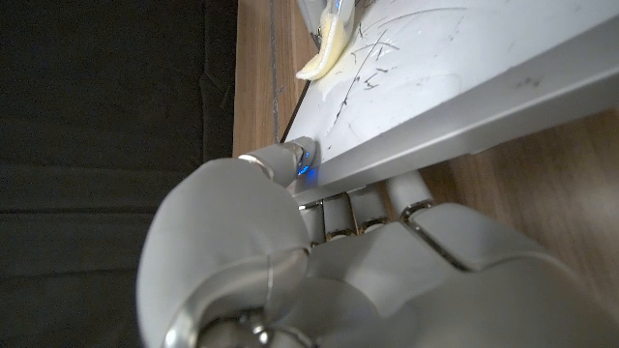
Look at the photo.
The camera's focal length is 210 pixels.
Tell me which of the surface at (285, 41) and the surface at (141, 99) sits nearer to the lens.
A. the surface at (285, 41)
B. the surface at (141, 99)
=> A
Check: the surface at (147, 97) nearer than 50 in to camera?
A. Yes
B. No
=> A
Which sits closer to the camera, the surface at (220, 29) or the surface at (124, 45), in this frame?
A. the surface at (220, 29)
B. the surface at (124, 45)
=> B
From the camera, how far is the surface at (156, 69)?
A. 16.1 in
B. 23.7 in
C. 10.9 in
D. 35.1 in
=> B
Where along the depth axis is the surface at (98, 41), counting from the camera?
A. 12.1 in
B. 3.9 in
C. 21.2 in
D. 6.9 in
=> C
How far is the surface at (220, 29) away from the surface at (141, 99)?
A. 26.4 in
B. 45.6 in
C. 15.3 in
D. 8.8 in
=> C
